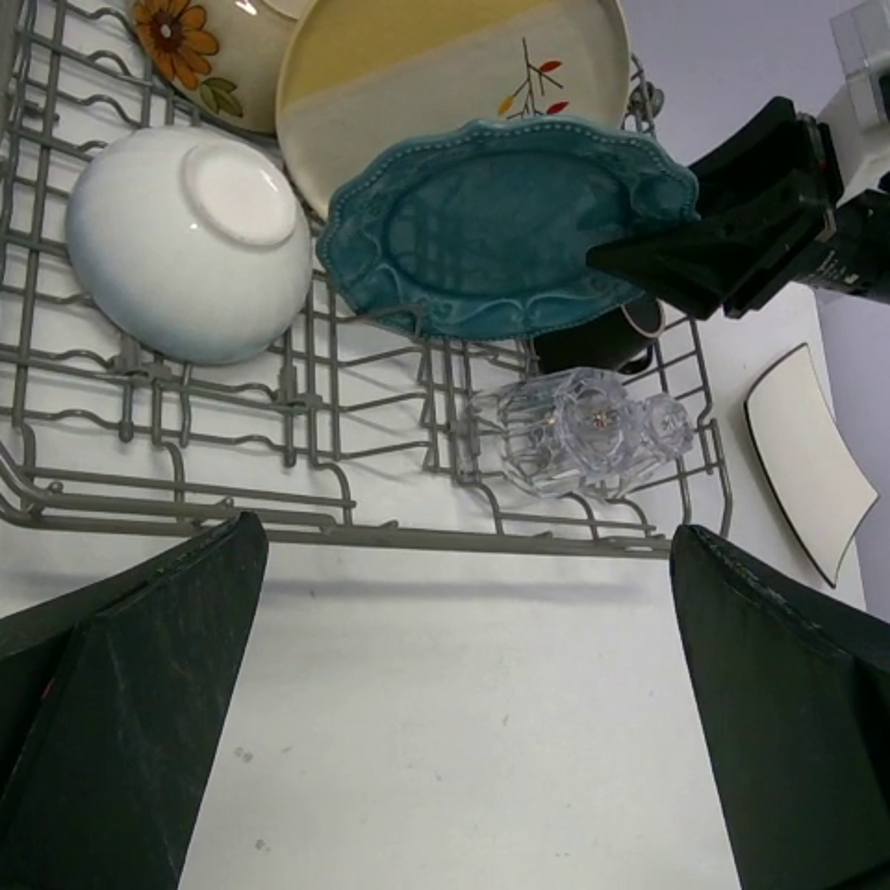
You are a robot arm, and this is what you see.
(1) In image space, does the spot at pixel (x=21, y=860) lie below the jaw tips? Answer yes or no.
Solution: Yes
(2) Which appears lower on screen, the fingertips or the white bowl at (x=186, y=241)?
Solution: The fingertips
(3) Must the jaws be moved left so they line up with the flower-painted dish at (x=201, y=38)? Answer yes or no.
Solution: Yes
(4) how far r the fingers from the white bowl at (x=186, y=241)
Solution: 23.9 cm
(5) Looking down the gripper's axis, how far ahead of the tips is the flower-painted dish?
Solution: 33.5 cm
